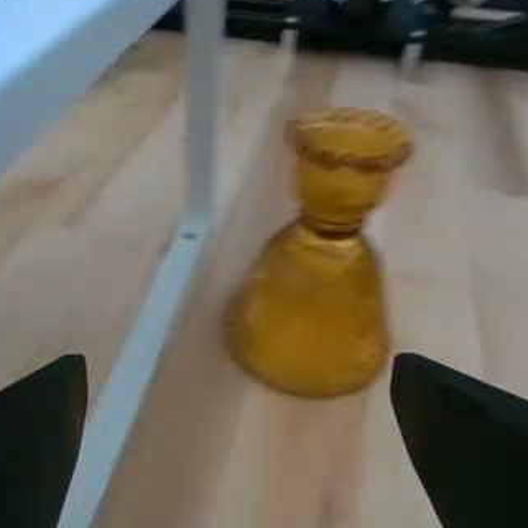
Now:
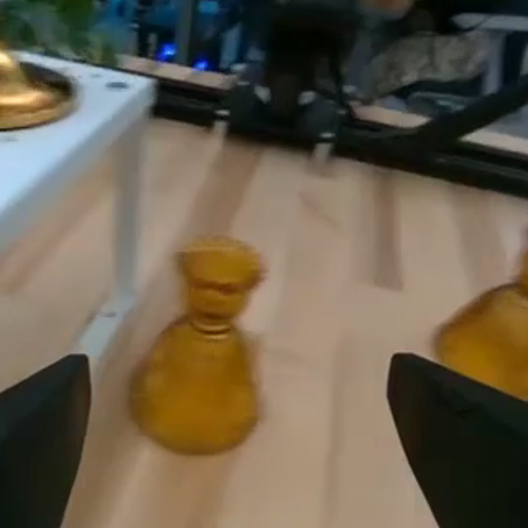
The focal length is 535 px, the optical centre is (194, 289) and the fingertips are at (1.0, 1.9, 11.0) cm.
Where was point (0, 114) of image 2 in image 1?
out of view
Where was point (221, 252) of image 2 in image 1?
[348, 123]
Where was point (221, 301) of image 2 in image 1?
[349, 189]
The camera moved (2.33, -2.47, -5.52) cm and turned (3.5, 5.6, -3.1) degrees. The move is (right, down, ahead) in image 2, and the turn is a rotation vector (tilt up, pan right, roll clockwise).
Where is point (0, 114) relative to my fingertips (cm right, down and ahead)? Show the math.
Match in image 1: out of view, so can't triangulate
Depth by eye ≈ 19.9 cm
Right of the camera = (x - centre x) · depth / focal length = (0 - 194) · 19.9 / 535 = -7.2 cm
Down from the camera = (y - centre y) · depth / focal length = (114 - 289) · 19.9 / 535 = -6.5 cm
Offset = (right, down, depth) - fingertips = (-7.2, -6.5, 19.9) - (1.0, 1.9, 11.0) = (-8.2, -8.4, 8.9) cm
Between the fingers? no
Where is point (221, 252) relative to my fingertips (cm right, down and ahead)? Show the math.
Match in image 1: (348, 123)
Lens distortion: small
With the camera's turn undone = (348, 123) rotated by (-3.5, -5.6, 3.1) degrees = (298, 168)
Parallax in y = 168 - 252 = -84 px
Pixels from centre = 168 - 289 = -121 px
Depth = (focal length · move down - pixels from centre · move ahead) / parallax = (535 · (-2.47) - (-121) · (-5.52)) / (-84) = (-1321.45 - 667.92) / (-84) = -1989.37 / (-84) = 23.7 cm
Right of the camera = (x - centre x) · depth / focal length = (221 - 194) · 23.7 / 535 = 1.2 cm
Down from the camera = (y - centre y) · depth / focal length = (252 - 289) · 23.7 / 535 = -1.6 cm
Offset = (right, down, depth) - fingertips = (1.2, -1.6, 23.7) - (1.0, 1.9, 11.0) = (0.2, -3.5, 12.7) cm
Between the fingers? no
